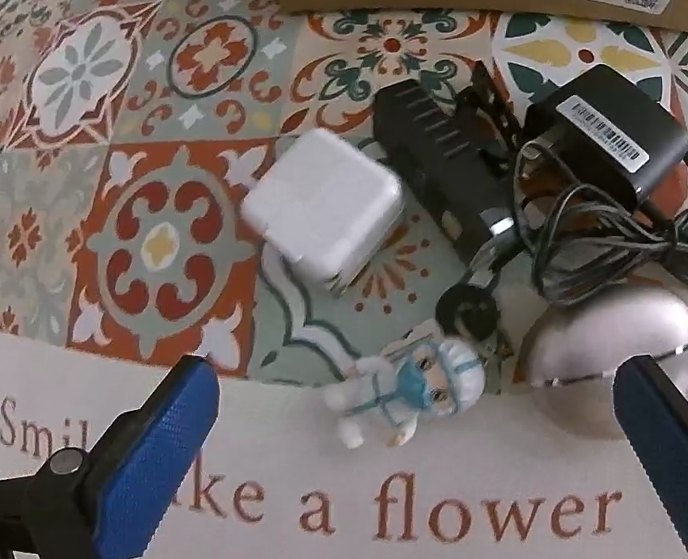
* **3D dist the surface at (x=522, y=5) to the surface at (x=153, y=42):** 7.7 inches
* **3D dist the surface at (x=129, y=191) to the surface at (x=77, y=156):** 1.9 inches
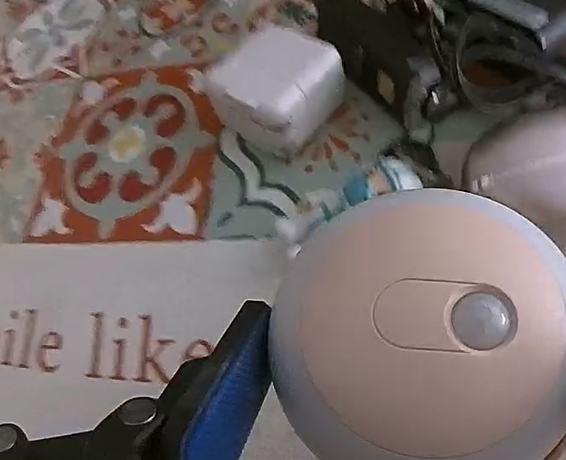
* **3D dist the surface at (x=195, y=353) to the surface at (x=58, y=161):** 4.9 inches
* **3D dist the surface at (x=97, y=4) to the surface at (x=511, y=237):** 12.0 inches
